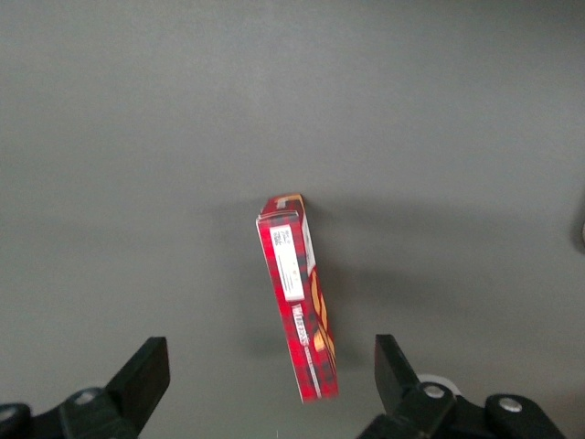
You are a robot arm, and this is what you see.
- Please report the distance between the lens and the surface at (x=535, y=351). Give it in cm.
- I'd estimate 46.2 cm.
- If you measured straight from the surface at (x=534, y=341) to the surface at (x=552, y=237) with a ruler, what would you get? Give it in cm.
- I'd say 14.3 cm.
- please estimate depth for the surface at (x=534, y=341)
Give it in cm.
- The depth is 45.7 cm.
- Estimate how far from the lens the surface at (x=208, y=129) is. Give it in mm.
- Approximately 409 mm.
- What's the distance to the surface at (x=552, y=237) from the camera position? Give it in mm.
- The surface at (x=552, y=237) sits about 417 mm away.
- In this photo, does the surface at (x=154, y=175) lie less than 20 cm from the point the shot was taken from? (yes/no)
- no
